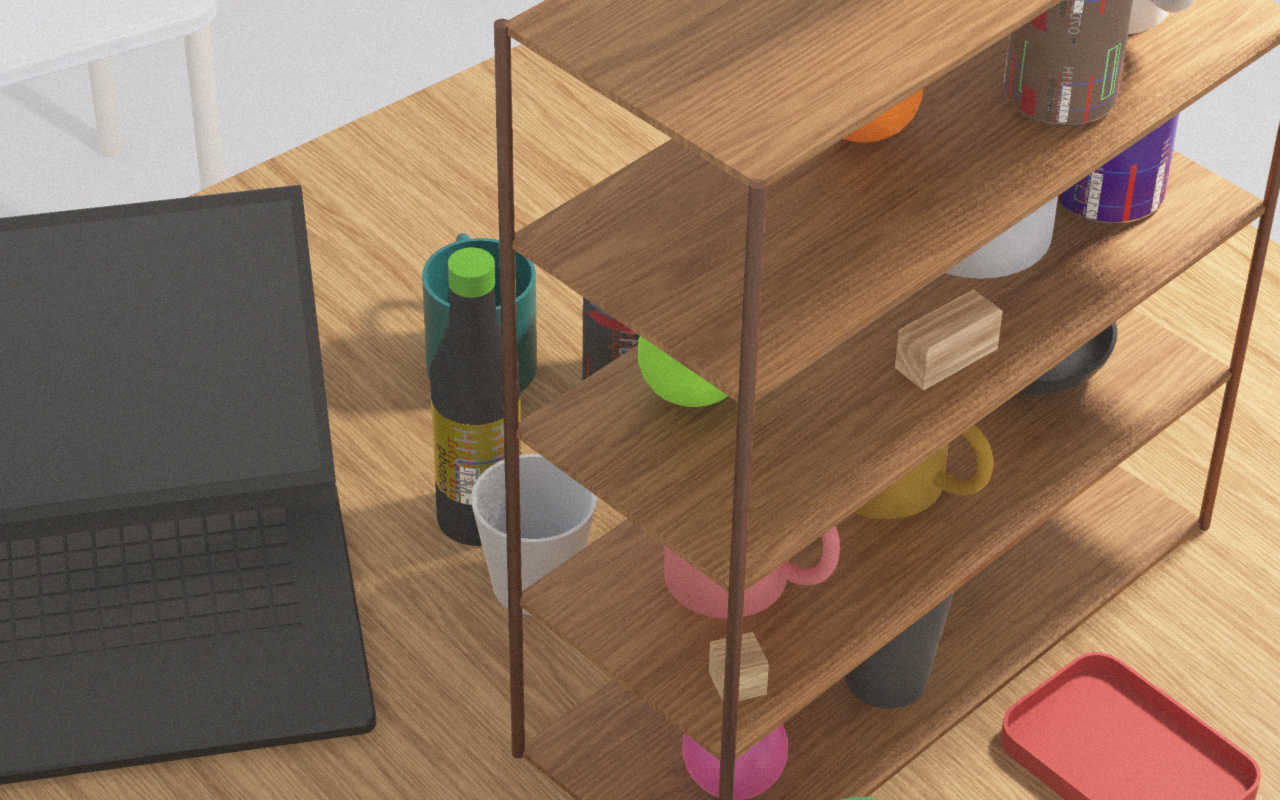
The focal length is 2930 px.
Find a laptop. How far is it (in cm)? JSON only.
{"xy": [168, 490], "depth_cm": 203.7}
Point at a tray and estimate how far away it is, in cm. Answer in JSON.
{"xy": [1121, 739], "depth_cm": 190.3}
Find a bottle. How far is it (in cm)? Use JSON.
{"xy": [467, 393], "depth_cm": 193.2}
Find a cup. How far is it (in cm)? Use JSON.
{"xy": [543, 520], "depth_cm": 200.3}
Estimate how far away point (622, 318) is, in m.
1.55
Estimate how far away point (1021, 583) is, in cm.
200.1
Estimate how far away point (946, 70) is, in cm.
148.2
